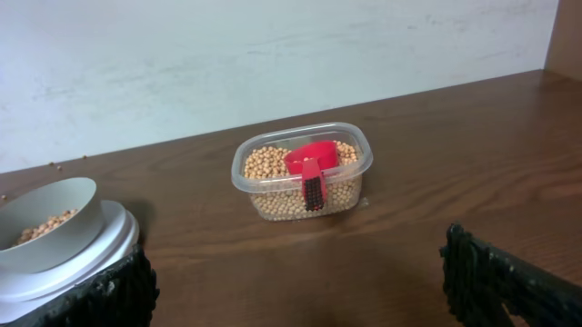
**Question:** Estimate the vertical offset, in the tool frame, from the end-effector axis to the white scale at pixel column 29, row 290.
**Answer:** down: 16.5 cm

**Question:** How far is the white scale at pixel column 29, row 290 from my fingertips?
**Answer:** ~33.5 cm

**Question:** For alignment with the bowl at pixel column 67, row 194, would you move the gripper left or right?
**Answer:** left

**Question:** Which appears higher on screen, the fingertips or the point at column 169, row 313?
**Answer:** the fingertips

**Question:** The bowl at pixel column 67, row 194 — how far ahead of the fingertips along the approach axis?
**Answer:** ~24.2 cm

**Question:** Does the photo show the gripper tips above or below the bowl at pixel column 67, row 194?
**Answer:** below

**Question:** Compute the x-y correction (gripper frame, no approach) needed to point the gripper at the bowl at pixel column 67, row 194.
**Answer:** left: 27.8 cm and down: 11.8 cm

